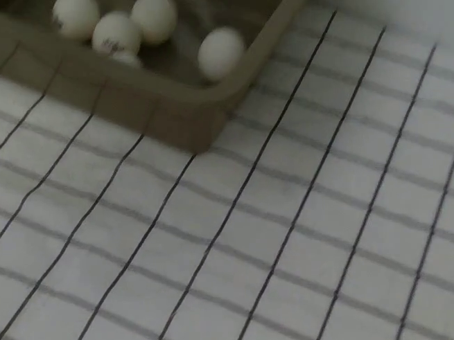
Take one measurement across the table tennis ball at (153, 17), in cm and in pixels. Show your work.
Actual span ≈ 3.8 cm
Opposite edges: (139, 25), (175, 6)
Apparent span = √((175 - 139)² + (25 - 6)²) = 41 px
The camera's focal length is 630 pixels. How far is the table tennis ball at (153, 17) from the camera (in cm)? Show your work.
Distance = focal length × actual span / apparent span = 630 × 3.8 / 41 = 58.4 cm
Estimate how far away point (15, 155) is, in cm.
50.2
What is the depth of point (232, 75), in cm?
42.6
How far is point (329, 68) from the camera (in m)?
0.563
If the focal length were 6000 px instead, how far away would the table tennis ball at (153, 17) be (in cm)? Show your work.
Distance = focal length × actual span / apparent span = 6000 × 3.8 / 41 = 556.1 cm
